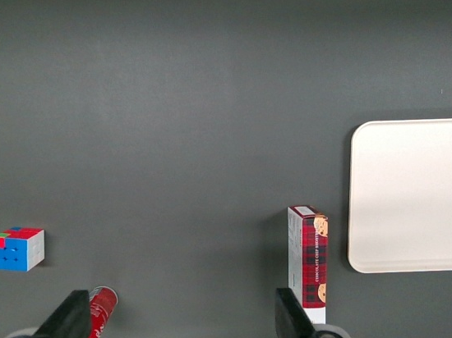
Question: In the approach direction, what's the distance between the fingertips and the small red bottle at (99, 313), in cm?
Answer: 30.9cm in the pointing direction.

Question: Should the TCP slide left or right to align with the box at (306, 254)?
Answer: Should be right.

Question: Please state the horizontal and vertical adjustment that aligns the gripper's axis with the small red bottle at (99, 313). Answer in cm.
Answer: Move the gripper 15.1cm to the left and 20.0cm down.

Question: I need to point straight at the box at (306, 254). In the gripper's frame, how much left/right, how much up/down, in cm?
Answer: Aligning the claw with the box at (306, 254) in gripper coordinates takes 16.9cm to the right and 9.9cm down.

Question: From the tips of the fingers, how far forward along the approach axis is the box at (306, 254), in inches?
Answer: That'd be 11.8in.

